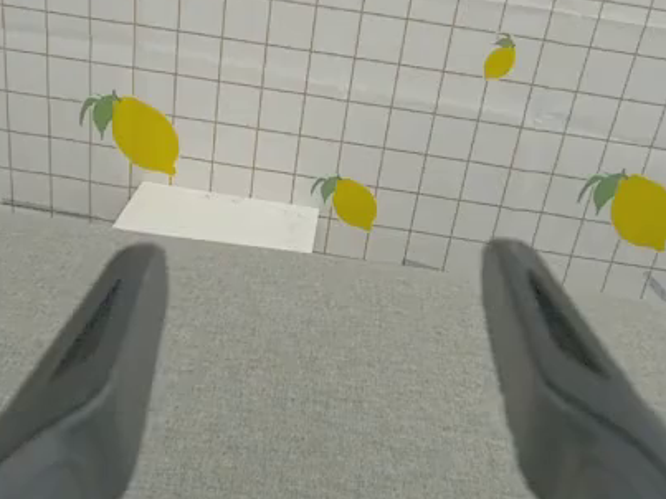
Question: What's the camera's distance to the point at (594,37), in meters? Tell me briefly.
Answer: The range from the camera to the point at (594,37) is 0.845 m.

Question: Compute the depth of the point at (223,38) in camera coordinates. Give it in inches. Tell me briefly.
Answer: The camera is separated from the point at (223,38) by 33.8 in.

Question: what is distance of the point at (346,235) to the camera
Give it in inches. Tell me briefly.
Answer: In this image, the depth of the point at (346,235) is roughly 38.1 in.

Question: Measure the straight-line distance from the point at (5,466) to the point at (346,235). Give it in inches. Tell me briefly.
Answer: The point at (5,466) and the point at (346,235) sit about 35.3 in from each other.

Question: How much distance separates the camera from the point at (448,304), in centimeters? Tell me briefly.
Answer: The z-distance from the camera to the point at (448,304) is 42.0 cm.

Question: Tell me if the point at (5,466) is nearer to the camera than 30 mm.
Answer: no

